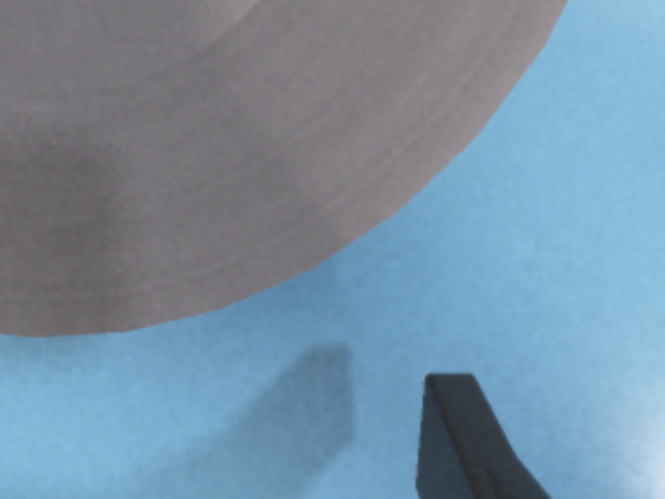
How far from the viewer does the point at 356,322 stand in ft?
0.477

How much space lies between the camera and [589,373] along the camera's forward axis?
148 millimetres

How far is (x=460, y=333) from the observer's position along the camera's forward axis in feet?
0.479

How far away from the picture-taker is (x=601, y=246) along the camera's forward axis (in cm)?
14.3

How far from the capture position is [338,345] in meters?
0.146

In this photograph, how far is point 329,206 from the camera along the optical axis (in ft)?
0.395

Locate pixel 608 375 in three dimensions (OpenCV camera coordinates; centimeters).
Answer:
(4.7, 2.1, 14.8)

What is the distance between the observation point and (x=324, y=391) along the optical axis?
5.83 inches

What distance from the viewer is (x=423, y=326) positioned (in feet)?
0.478

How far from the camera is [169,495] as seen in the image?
153 millimetres
